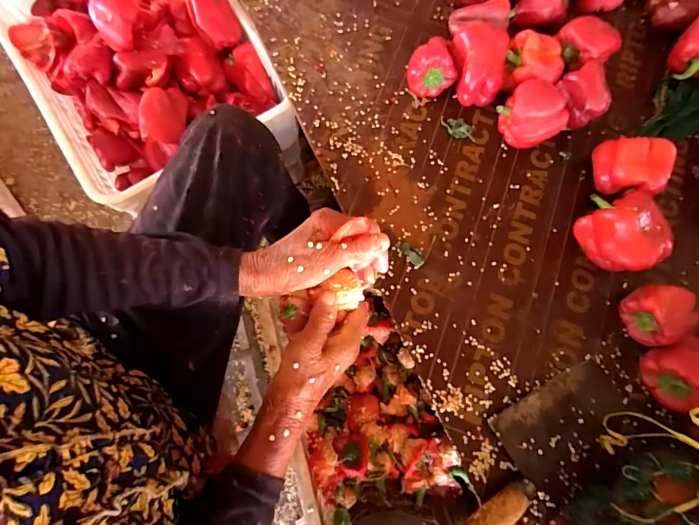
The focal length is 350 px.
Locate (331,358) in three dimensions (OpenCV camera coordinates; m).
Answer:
(-0.015, 0.079, 0.291)

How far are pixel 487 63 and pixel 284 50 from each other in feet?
0.947

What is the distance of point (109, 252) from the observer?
270 millimetres

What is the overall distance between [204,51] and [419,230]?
0.452 m

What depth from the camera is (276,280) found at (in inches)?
10.91

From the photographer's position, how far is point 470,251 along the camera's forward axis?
0.468 metres

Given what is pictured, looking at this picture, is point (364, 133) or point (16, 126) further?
point (16, 126)

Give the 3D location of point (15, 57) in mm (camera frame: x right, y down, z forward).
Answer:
(-482, -296, 510)

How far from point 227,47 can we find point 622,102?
60.9 cm

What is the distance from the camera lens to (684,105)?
50.2 cm

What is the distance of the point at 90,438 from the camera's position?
0.685 ft

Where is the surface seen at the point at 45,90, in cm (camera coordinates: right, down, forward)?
(-43.9, -24.8, 51.1)

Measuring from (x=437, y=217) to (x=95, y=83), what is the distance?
535 millimetres

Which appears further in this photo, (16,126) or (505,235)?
(16,126)

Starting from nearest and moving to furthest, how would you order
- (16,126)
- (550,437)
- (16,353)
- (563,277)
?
1. (16,353)
2. (550,437)
3. (563,277)
4. (16,126)

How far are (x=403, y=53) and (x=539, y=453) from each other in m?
0.554

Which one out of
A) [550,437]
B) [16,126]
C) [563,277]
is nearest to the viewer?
[550,437]

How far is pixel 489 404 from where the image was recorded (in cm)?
42.1

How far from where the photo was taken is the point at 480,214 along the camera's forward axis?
1.578 feet

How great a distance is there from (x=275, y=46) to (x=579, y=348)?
0.586m

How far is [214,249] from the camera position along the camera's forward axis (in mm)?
288

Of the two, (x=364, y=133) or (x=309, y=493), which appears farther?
(x=364, y=133)

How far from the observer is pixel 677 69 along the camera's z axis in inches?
20.18
